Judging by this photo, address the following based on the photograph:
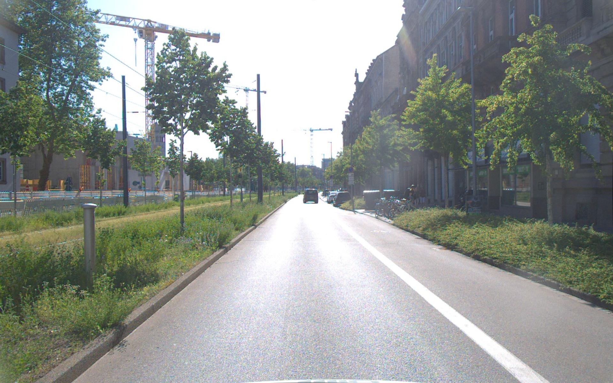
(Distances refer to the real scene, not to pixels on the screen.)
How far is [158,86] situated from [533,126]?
9.84 meters

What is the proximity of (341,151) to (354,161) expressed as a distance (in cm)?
2056

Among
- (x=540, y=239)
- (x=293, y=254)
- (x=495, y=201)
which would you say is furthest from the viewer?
(x=495, y=201)

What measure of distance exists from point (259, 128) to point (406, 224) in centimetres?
1962

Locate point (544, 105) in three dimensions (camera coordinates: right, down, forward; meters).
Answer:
(6.22, -2.12, 13.77)

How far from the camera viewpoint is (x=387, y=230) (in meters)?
20.9

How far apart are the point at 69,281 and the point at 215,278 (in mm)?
2452

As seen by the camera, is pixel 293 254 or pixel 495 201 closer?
pixel 293 254

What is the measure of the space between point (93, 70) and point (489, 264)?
160 ft

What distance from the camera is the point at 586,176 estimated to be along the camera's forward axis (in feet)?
65.6

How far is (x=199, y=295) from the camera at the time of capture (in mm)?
7641

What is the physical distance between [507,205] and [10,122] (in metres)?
24.7

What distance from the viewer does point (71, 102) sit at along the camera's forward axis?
51.0 metres

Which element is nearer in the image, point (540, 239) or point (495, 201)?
point (540, 239)

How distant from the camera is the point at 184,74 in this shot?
522 inches

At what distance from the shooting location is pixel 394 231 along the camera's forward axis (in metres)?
20.9

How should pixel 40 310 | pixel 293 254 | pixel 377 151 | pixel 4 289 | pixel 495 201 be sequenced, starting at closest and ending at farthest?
pixel 40 310 < pixel 4 289 < pixel 293 254 < pixel 495 201 < pixel 377 151

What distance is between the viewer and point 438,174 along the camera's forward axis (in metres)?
43.3

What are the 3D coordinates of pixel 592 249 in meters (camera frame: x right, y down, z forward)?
(5.55, 1.14, 10.18)

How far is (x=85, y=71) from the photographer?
5004 cm

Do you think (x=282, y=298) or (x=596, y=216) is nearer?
(x=282, y=298)

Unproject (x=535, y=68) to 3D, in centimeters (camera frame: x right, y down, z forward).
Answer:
(560, -286, 1287)

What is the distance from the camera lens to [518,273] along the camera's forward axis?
34.2 ft
